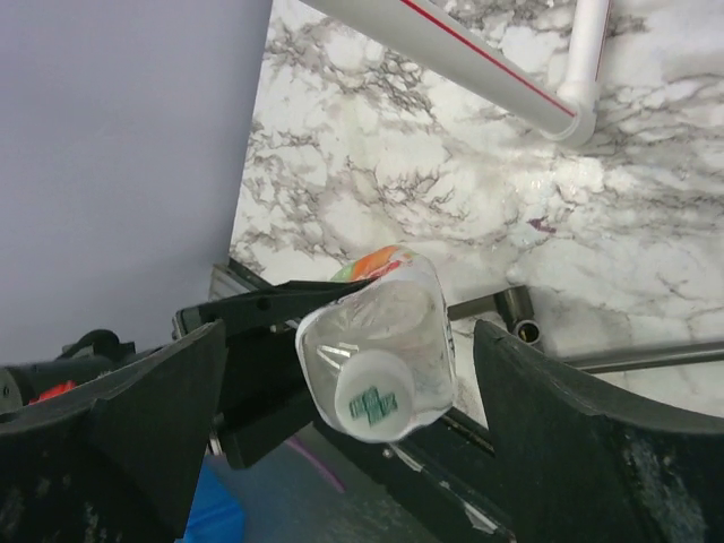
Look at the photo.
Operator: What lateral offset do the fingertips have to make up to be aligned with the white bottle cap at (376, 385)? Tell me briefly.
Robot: 0.4 in to the right or so.
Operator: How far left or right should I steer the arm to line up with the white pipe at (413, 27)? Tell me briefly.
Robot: Roughly 1.1 in to the right.
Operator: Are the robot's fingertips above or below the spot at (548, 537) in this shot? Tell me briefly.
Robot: In the shot, the robot's fingertips are above the spot at (548, 537).
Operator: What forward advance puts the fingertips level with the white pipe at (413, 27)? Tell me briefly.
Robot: The white pipe at (413, 27) is 4.8 in ahead.
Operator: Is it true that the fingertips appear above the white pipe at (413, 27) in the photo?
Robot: No.
